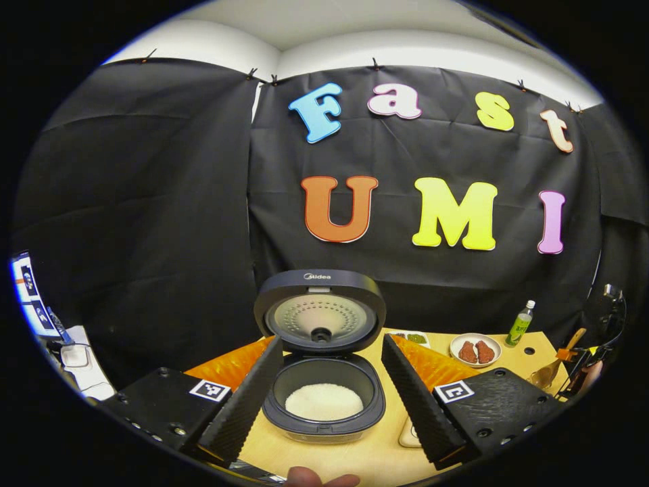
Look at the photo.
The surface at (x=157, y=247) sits 60.6 centimeters from the camera.
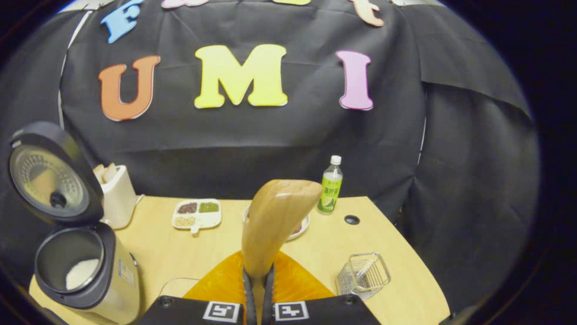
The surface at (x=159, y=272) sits 29.6 centimeters from the camera.
